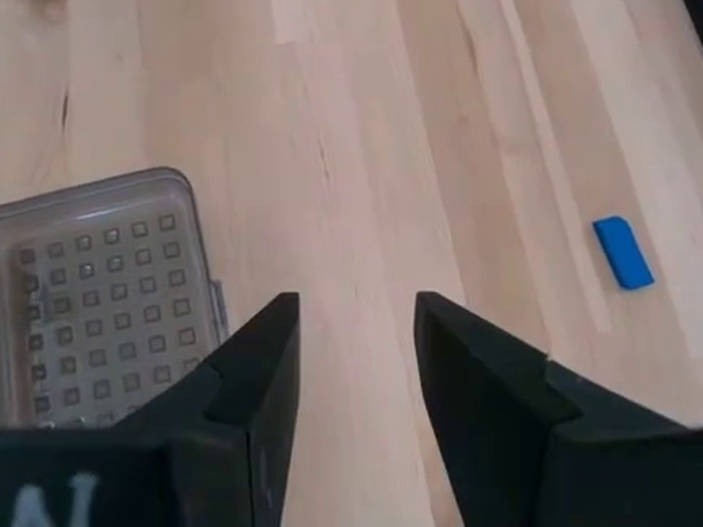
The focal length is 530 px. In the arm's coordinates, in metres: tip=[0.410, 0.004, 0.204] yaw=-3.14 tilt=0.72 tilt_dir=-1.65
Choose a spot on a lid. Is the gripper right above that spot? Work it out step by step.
Lid: at (92, 299)
Where the gripper would land: (298, 390)
Gap right in the picture ≈ -0.121 m
Gap up in the picture ≈ 0.048 m
Picture right, in the arm's axes = (cos(yaw), sin(yaw)) = (cos(-3.14), sin(-3.14)) = (-1.000, -0.002)
Picture up, in the arm's axes = (-sin(yaw), cos(yaw)) = (0.002, -1.000)
Move = gap right × picture right + gap up × picture up = -0.121 × (-1.000, -0.002) + 0.048 × (0.002, -1.000) = (0.121, -0.048) m
New position = tip + move = (0.410, 0.004) + (0.121, -0.048) = (0.531, -0.044) m
Distance to move = √(0.121² + (-0.048)²) = 0.130 m
Lined up (within 0.02 m)? 0.130 ≥ 0.02, so no
